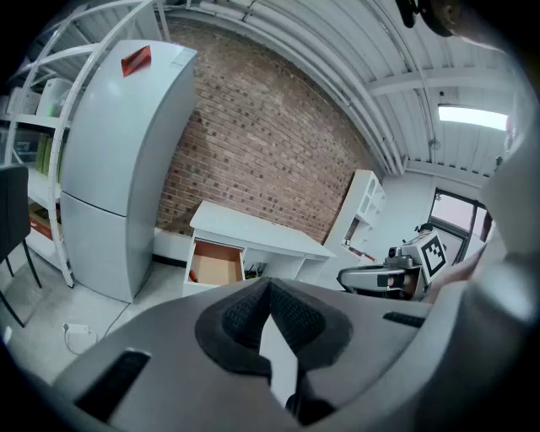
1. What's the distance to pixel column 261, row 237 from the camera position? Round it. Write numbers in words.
Eighty-five centimetres
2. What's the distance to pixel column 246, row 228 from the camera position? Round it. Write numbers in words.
Eighty-nine centimetres
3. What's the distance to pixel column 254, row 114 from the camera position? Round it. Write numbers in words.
One hundred two centimetres
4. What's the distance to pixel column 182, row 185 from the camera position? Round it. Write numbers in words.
Ninety-eight centimetres
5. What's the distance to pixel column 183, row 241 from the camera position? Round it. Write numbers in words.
One hundred nine centimetres
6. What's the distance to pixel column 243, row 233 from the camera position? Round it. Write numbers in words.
Seventy-seven centimetres
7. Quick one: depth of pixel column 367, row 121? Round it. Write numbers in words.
One hundred thirty-three centimetres
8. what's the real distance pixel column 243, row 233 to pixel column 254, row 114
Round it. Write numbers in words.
One hundred eleven centimetres
